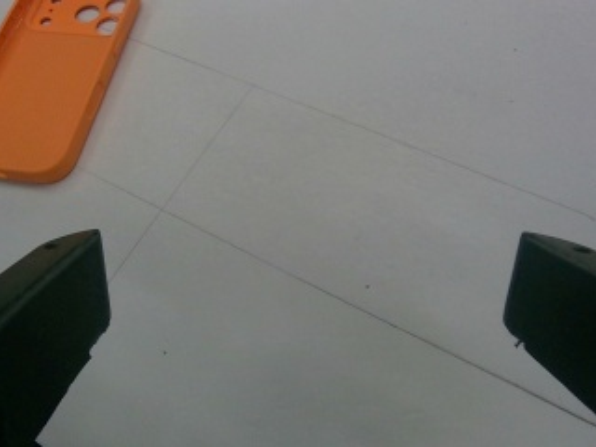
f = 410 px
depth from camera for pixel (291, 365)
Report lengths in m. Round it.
about 0.17 m
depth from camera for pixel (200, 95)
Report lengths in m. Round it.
about 0.23 m
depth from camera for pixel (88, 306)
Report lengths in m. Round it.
about 0.08 m
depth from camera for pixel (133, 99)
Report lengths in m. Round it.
about 0.23 m
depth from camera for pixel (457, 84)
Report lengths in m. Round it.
about 0.24 m
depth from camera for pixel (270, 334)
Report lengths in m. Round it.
about 0.18 m
